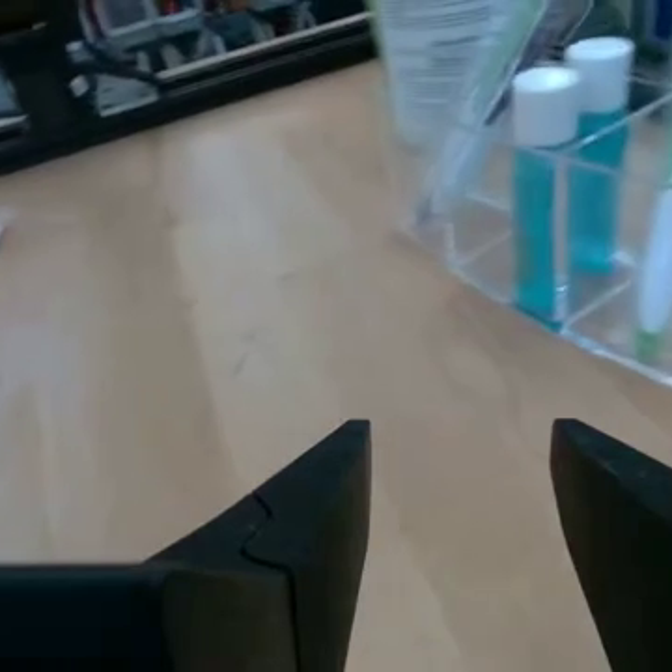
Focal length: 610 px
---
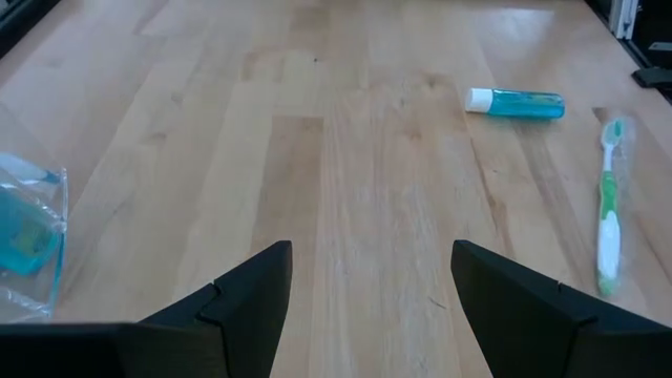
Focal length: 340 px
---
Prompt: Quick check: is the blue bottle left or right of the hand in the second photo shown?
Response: right

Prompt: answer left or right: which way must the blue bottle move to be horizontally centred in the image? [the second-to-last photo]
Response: left

